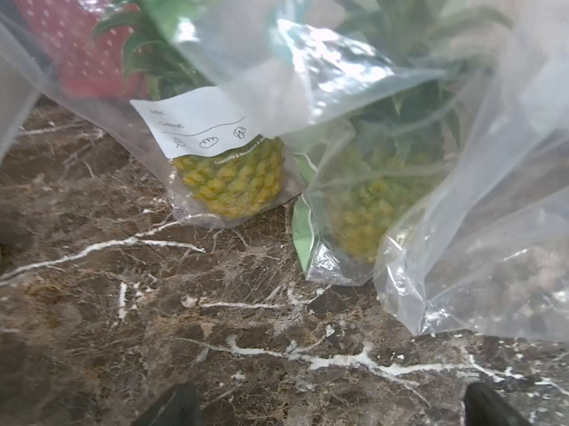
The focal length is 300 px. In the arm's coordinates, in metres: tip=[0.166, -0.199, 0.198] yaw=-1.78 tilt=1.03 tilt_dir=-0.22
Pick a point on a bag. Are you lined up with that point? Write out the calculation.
Bag: pixel (67, 24)
Going straight down, the gripper lands at: (324, 418)
Gap right in the image: about -0.149 m
Gap up in the image: about 0.179 m
Image right, in the arm's axes = (cos(yaw), sin(yaw)) = (cos(-1.78), sin(-1.78)) = (-0.208, -0.978)
Image up, in the arm's axes = (-sin(yaw), cos(yaw)) = (0.978, -0.208)
Move = gap right * image right + gap up * image up = -0.149 * (-0.208, -0.978) + 0.179 * (0.978, -0.208) = (0.206, 0.108) m
Goal = tip + move = (0.166, -0.199) + (0.206, 0.108) = (0.372, -0.091) m
Length of the move = sqrt(0.206^2 + 0.108^2) = 0.233 m
Lined up (within 0.02 m)? 0.233 >= 0.02, so no
